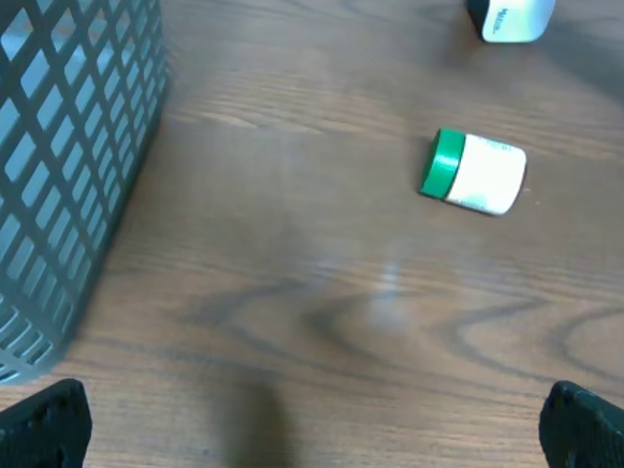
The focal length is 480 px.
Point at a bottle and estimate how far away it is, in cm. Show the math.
Position in the image: (508, 15)
Endpoints: (467, 8), (552, 8)
Apparent span = 552 − 467 = 85 px
Physical span ≈ 10.6 cm
Distance from the camera = focal length × physical span ÷ apparent span = 480 × 10.6 ÷ 85 = 59.9 cm
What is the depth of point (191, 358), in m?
0.384
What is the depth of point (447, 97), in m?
0.565
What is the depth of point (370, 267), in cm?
44.0
